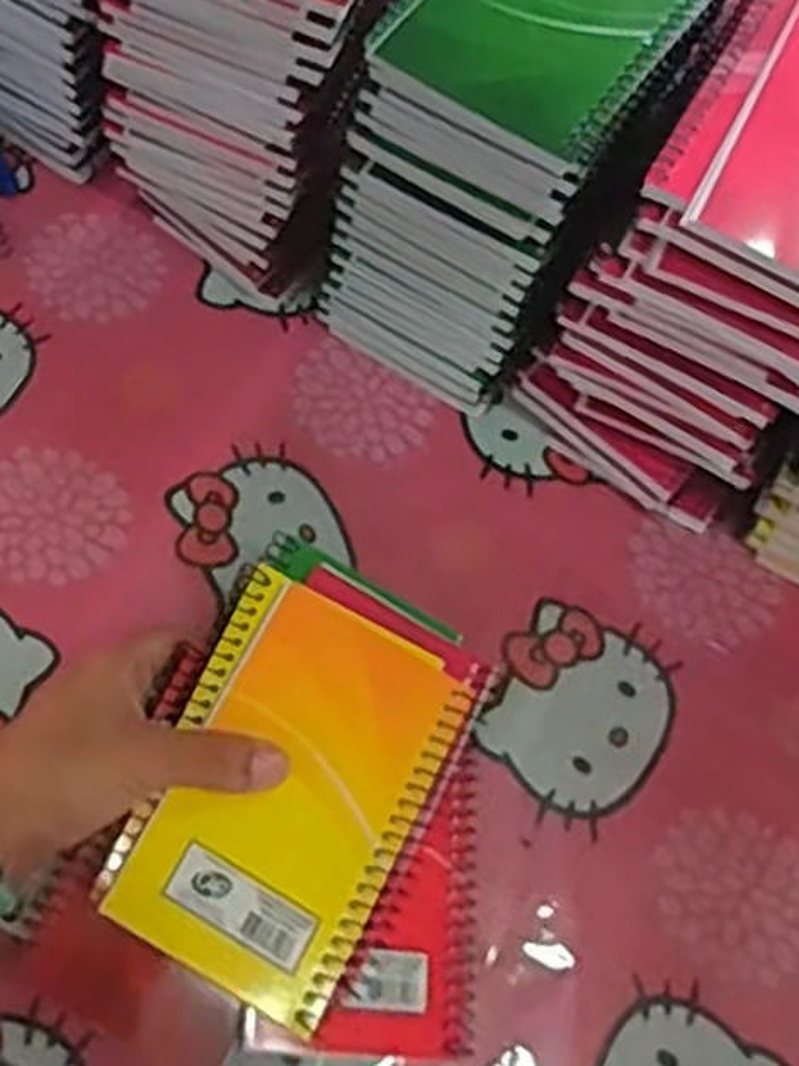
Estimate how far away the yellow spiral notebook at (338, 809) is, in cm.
41.5
